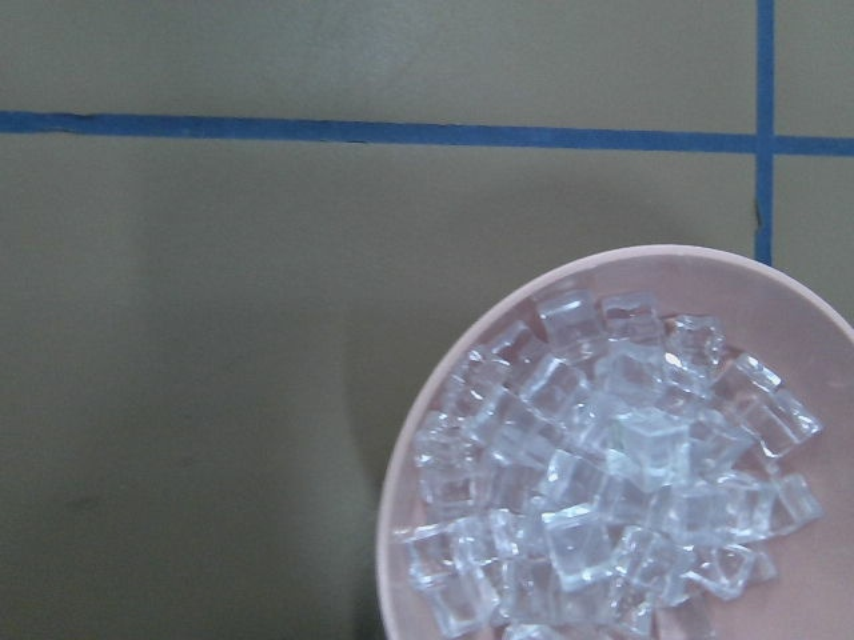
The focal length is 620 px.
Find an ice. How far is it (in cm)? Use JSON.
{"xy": [570, 320], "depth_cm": 26.0}
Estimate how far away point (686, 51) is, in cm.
31.7
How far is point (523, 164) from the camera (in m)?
0.306
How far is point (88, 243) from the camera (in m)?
0.279
